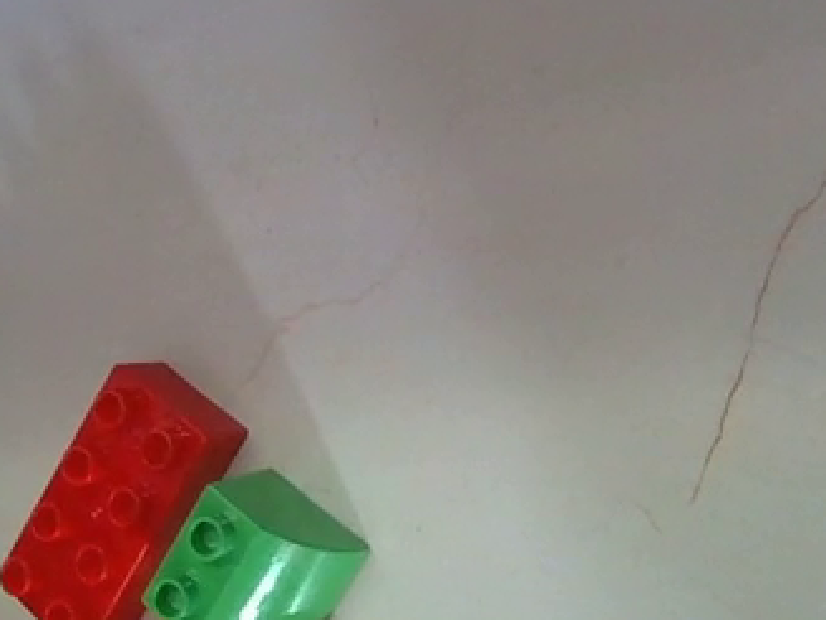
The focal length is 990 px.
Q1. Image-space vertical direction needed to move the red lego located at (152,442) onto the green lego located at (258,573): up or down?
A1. down

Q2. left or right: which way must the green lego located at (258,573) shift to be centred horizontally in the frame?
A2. right

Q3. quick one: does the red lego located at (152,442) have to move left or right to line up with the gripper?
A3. right

